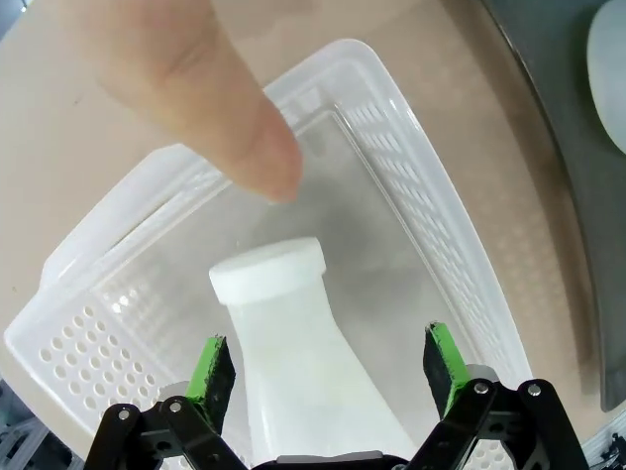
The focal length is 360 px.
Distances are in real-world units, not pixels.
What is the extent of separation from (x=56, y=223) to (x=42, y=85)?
78 millimetres

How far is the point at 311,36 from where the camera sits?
0.526ft

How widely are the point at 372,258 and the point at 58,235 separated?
0.179 meters

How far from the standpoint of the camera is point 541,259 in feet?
0.697

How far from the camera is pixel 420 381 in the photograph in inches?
8.99

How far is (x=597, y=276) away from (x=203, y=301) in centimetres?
30.1

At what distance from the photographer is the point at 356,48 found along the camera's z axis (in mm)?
106

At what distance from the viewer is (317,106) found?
0.535 ft

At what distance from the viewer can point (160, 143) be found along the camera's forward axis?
16.3 centimetres

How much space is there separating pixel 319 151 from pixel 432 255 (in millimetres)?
86

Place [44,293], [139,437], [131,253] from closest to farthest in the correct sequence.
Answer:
[139,437], [44,293], [131,253]

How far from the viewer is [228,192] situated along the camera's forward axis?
0.179 m

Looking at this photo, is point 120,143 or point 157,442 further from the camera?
point 120,143

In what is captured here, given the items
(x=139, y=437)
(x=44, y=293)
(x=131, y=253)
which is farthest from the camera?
(x=131, y=253)

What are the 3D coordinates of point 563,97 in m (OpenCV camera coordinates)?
(0.163, -0.090, 0.182)

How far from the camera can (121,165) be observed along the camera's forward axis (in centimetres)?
16.3

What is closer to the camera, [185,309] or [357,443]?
[357,443]

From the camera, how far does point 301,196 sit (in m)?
0.183

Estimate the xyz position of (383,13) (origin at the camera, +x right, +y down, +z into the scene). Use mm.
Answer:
(37, -115, 160)

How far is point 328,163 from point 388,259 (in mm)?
64

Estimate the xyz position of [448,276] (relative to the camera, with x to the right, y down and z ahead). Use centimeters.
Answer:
(8.0, 2.4, 20.0)

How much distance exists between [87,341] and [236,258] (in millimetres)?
102

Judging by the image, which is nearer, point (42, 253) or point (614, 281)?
point (42, 253)
